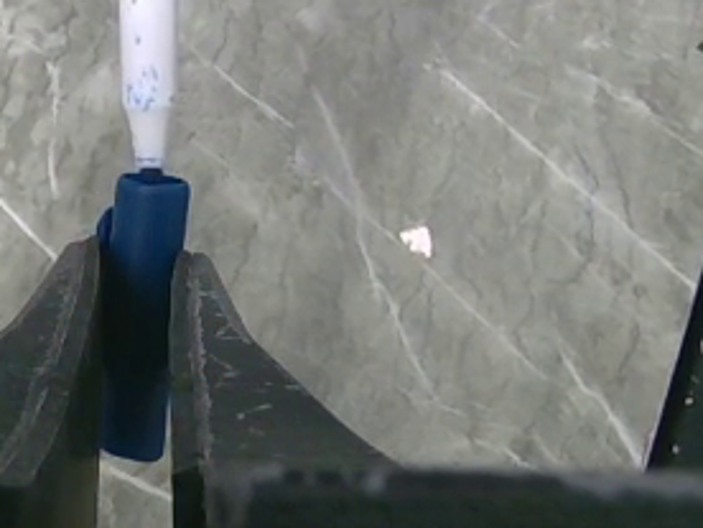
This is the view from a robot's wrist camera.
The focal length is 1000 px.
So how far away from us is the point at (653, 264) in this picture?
29.0 cm

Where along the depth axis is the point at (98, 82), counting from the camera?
28.8 cm

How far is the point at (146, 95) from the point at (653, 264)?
19.2 cm

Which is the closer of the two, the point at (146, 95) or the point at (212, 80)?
The point at (146, 95)

